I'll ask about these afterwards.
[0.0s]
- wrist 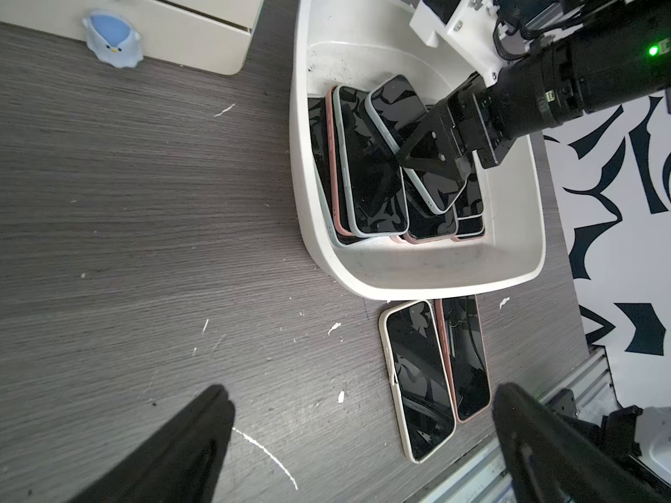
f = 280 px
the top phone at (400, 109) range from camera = 12in
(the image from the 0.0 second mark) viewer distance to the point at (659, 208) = 19in
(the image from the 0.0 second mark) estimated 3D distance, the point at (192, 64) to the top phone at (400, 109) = 8in
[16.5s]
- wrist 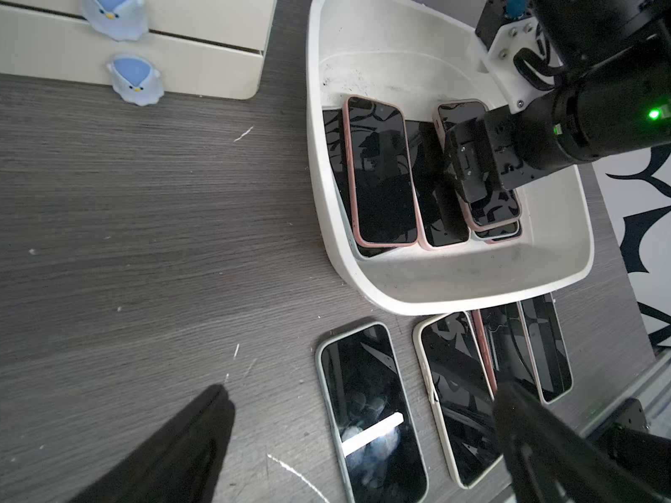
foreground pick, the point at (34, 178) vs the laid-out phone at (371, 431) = The point at (34, 178)
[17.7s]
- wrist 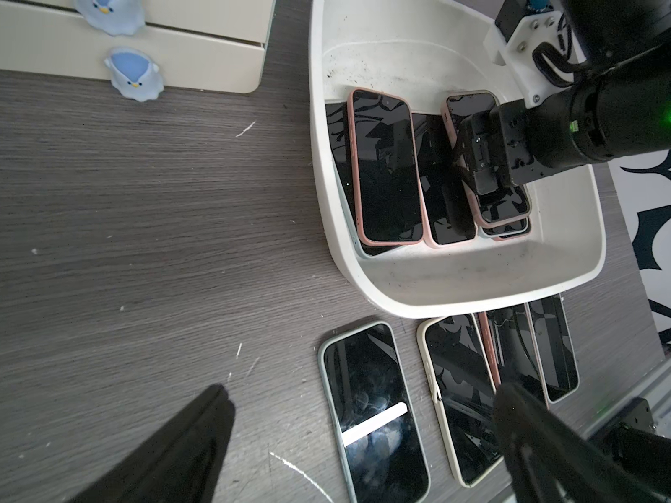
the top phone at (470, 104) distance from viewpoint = 13in
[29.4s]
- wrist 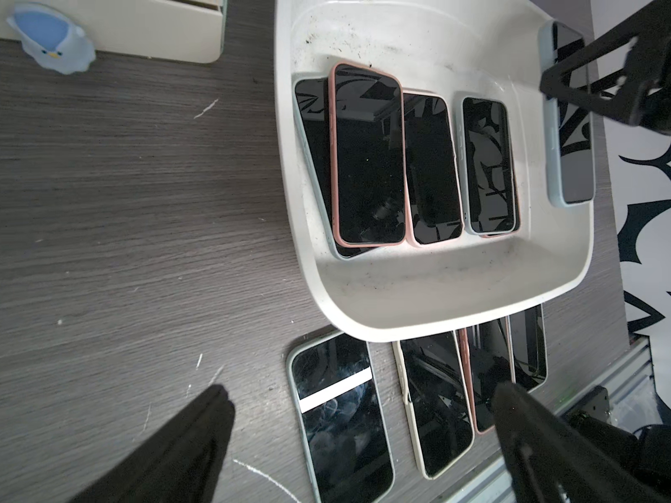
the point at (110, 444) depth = 8in
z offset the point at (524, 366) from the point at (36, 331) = 7in
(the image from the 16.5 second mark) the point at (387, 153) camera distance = 11in
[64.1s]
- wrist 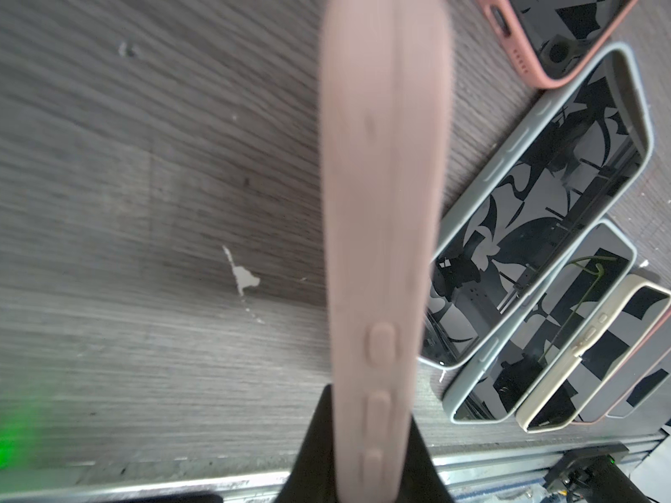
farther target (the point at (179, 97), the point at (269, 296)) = The point at (269, 296)
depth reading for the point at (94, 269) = 3in
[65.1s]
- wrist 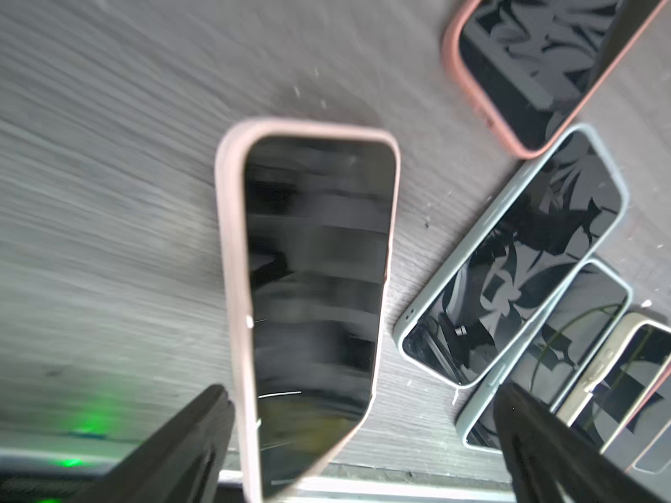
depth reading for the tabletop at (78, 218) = 4in
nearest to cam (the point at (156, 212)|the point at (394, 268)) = The point at (156, 212)
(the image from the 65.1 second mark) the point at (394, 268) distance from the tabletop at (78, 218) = 5in
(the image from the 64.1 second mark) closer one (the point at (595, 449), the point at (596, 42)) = The point at (596, 42)
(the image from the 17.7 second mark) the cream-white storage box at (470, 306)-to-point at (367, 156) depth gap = 2in
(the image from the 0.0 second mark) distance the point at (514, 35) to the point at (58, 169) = 13in
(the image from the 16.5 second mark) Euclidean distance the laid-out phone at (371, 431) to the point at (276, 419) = 3in
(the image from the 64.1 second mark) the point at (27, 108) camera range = 3in
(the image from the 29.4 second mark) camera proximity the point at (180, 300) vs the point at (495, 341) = The point at (180, 300)
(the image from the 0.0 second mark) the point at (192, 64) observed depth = 9in
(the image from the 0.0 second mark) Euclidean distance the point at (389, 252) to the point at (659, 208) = 23in
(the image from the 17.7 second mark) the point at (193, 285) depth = 9in
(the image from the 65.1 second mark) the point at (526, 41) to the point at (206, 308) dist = 7in
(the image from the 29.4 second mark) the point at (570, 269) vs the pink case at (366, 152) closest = The pink case at (366, 152)
